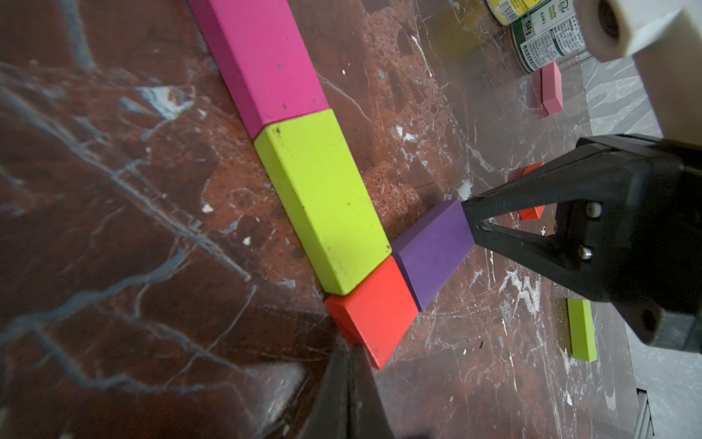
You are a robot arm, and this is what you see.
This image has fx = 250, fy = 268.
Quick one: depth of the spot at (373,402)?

The spot at (373,402) sits about 6.7 cm away.

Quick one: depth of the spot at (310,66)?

The spot at (310,66) sits about 9.1 cm away.

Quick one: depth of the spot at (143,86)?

The spot at (143,86) sits about 7.2 cm away.

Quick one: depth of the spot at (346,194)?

The spot at (346,194) sits about 9.3 cm away.

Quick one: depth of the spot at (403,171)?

The spot at (403,171) sits about 13.8 cm away.

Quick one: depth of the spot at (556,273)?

The spot at (556,273) sits about 13.3 cm away.

